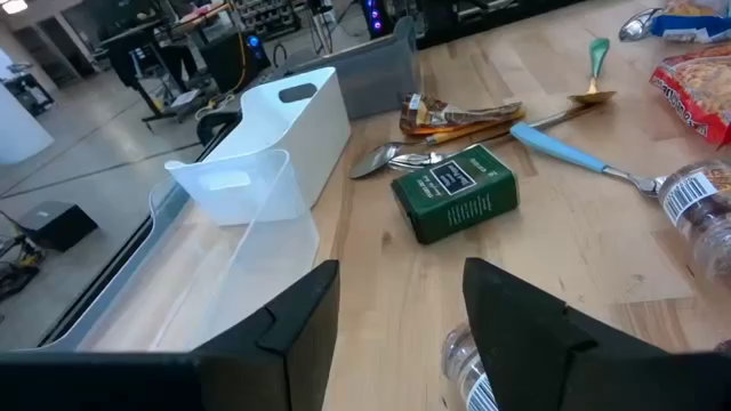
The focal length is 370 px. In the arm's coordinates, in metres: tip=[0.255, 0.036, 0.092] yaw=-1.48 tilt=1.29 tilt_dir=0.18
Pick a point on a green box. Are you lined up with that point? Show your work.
Green box: at (454, 195)
Where the gripper would land if lowered vertically: below the picture
Gap right in the picture ≈ 0.026 m
Gap up in the picture ≈ 0.140 m
Picture right, in the arm's axes = (cos(yaw), sin(yaw)) = (cos(-1.48), sin(-1.48)) = (0.091, -0.996)
Picture up, in the arm's axes = (-sin(yaw), cos(yaw)) = (0.996, 0.091)
Move = gap right · picture right + gap up · picture up = 0.026 · (0.091, -0.996) + 0.140 · (0.996, 0.091) = (0.142, -0.013) m
Goal = tip + move = (0.255, 0.036) + (0.142, -0.013) = (0.397, 0.023) m
Distance to move = √(0.142² + (-0.013)²) = 0.143 m
Lined up (within 0.02 m)? 0.143 ≥ 0.02, so no
